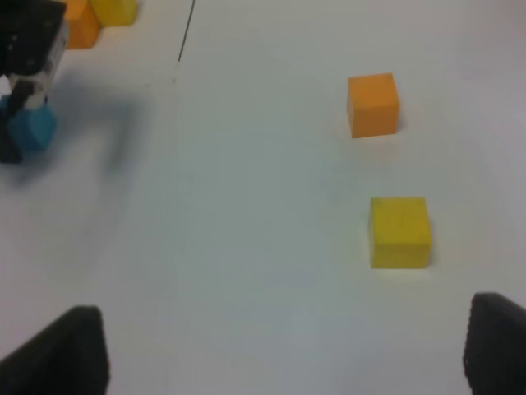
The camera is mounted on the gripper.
Q1. Which direction, right or left, gets the blue block @ (31,132) over to the yellow cube @ (399,226)?
A1. right

Q2. The gripper should line up with the orange block @ (373,102); which way should it move sideways?
A2. right

Q3. To get the yellow cube @ (399,226) onto the blue block @ (31,132), is the required image direction down or up?
A3. up

Q4. To drag the orange block @ (373,102) across to the yellow cube @ (399,226), does it go up or down in the image?
A4. down

